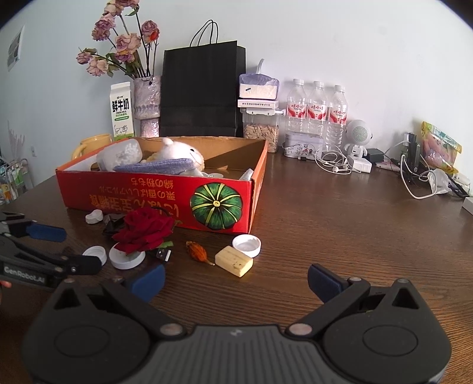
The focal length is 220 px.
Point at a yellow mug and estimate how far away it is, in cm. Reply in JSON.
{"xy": [89, 144], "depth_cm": 45.3}
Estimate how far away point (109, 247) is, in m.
0.226
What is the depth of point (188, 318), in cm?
15.8
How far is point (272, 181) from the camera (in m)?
0.409
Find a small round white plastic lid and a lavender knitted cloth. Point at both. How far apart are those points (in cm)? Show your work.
Small round white plastic lid: pixel (248, 244), depth ≈ 23.3 cm
Lavender knitted cloth: pixel (173, 165), depth ≈ 24.4 cm
Offset in the image plane ≈ 12.4 cm
Depth offset = 24.4 - 23.3 = 1.1 cm
Total distance = √(offset in the image plane² + depth offset²) = √(12.4² + 1.1²) = 12.4 cm
